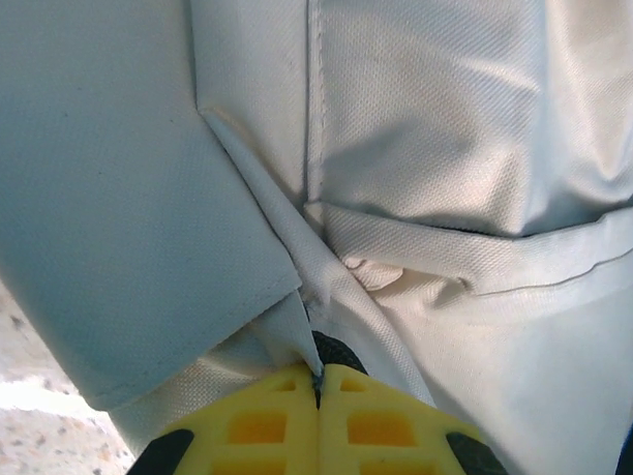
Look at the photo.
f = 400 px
Q1. Can you tell how far point (3, 219) is from the camera, in m?
A1. That's 0.083 m.

Q2. Which is nearer to us in this shot, point (169, 40) or point (129, 462)?
A2. The closer one is point (169, 40).

Q3. Work out how far point (6, 247) is from the camera's viewpoint. Report lengths in m.
A3. I'd estimate 0.083 m.

Q4. Find the distance between point (31, 215) and the camera. Report lengths in m.
A4. Looks like 0.084 m.

